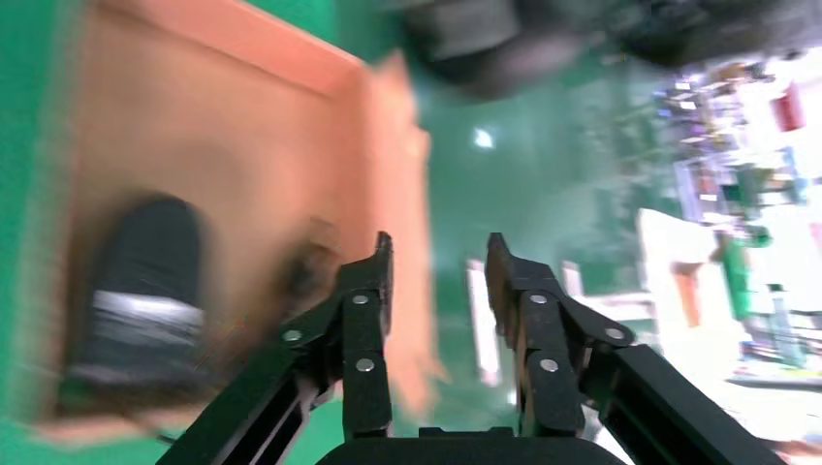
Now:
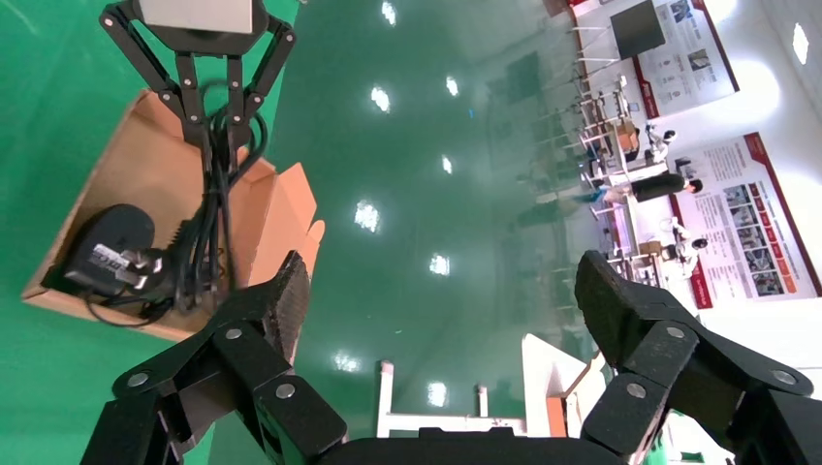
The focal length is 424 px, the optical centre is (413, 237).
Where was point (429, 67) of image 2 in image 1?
out of view
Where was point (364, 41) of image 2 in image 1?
out of view
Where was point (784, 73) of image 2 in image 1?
out of view
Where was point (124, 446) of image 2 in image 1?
on the gripper
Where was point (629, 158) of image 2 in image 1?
out of view
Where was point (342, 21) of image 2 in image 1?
out of view
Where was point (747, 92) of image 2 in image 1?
out of view
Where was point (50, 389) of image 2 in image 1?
out of view
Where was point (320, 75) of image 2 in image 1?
out of view
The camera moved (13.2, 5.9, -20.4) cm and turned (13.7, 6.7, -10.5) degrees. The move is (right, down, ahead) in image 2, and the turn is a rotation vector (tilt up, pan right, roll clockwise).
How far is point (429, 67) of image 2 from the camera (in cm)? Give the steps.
Same point in image 1: out of view, so can't triangulate
Estimated depth: about 250.4 cm
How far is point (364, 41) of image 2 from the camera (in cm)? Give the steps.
Same point in image 1: out of view, so can't triangulate
Estimated depth: about 200.1 cm
